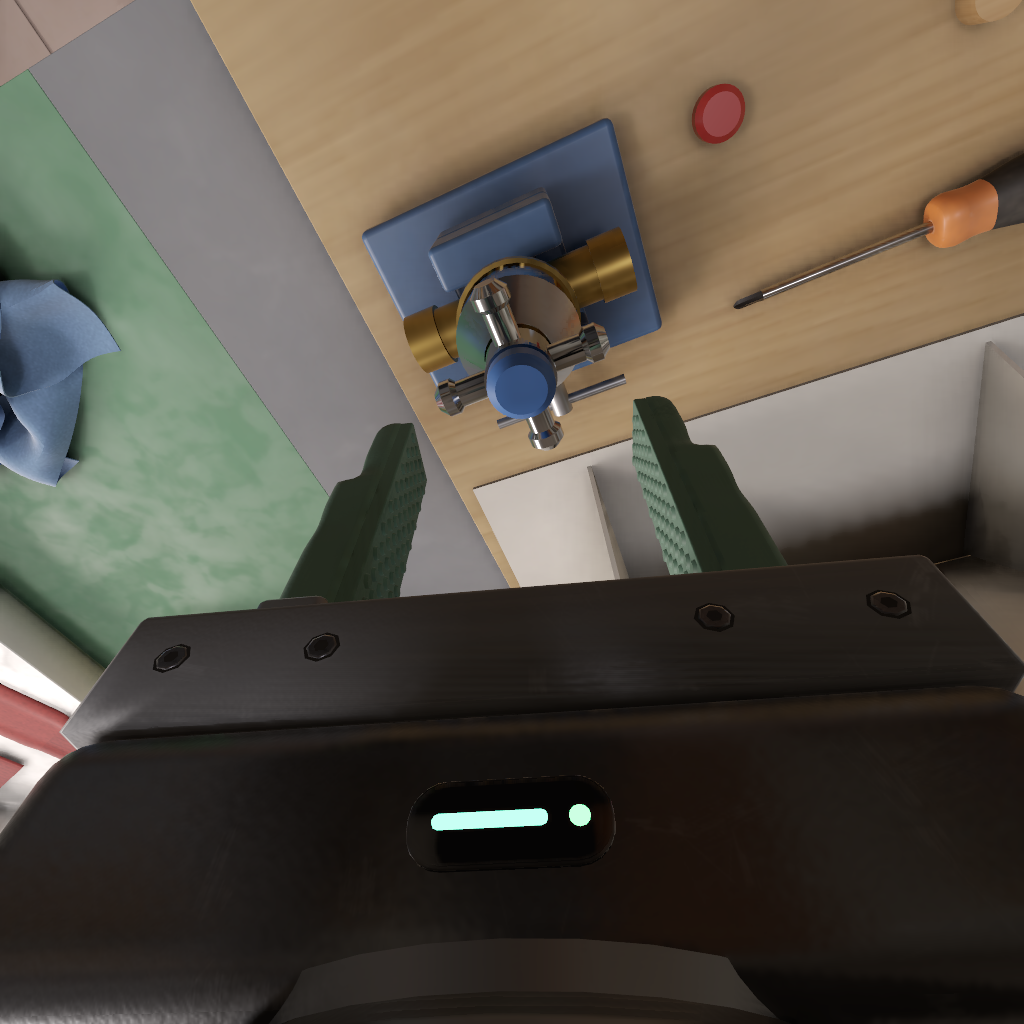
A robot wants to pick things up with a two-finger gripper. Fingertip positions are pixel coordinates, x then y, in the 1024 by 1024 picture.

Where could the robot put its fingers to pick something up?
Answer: [[708, 168], [722, 54]]

